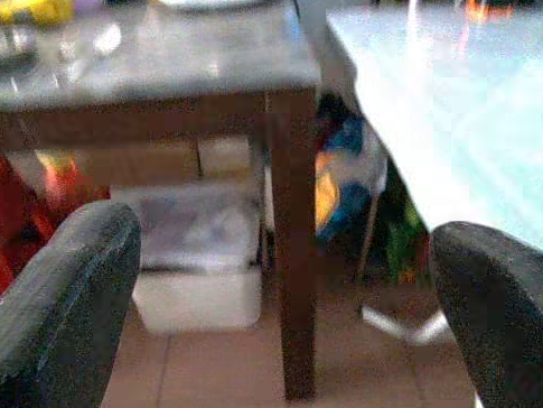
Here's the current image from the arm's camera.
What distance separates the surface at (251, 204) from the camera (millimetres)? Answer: 1097
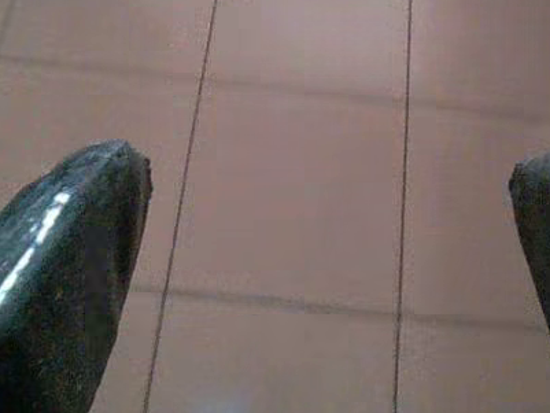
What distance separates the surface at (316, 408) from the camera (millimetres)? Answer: 685
